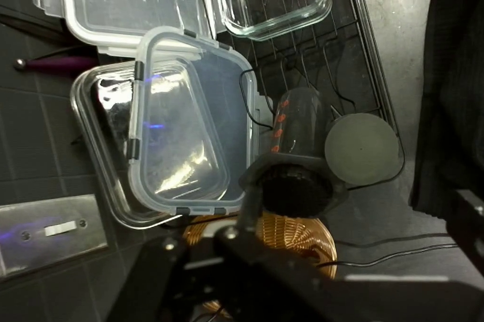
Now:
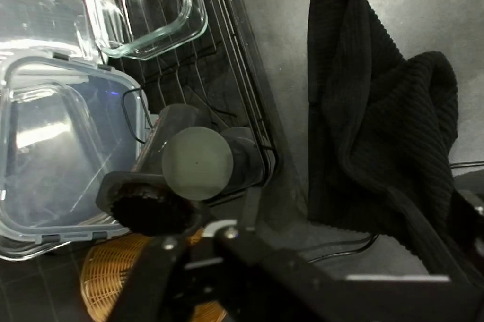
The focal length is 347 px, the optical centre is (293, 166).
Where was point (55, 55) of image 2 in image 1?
[185, 31]
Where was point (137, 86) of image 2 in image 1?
[249, 67]
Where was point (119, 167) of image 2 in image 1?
[233, 146]
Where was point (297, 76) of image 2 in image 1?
[410, 66]
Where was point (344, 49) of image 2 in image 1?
[472, 41]
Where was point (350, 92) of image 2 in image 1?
[478, 86]
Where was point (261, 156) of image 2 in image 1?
hidden
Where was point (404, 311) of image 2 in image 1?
on the gripper
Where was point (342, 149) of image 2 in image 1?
[474, 143]
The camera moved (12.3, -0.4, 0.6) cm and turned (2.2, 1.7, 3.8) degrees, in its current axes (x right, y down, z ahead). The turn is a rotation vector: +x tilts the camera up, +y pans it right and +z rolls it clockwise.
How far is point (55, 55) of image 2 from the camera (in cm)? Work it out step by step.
In image 1: (185, 31)
Lens distortion: small
Without the rotation = (185, 31) rotated by (-2.2, -1.7, -3.8) degrees = (167, 53)
Disparity in x = 167 - 55 = 112 px
Pixels from centre = 167 - 293 = -126 px
Depth = (focal length * move right - pixels from centre * move ahead) / disparity = (347 * 12.3 - (-126) * 0.6) / 112 = (4268.1 - (-75.6)) / 112 = 4343.7 / 112 = 38.8 cm
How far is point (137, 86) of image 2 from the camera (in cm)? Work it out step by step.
In image 1: (249, 67)
Lens distortion: small
Without the rotation = (249, 67) rotated by (-2.2, -1.7, -3.8) degrees = (233, 84)
Disparity in x = 233 - 137 = 96 px
Pixels from centre = 233 - 293 = -60 px
Depth = (focal length * move right - pixels from centre * move ahead) / disparity = (347 * 12.3 - (-60) * 0.6) / 96 = (4268.1 - (-36)) / 96 = 4304.1 / 96 = 44.8 cm
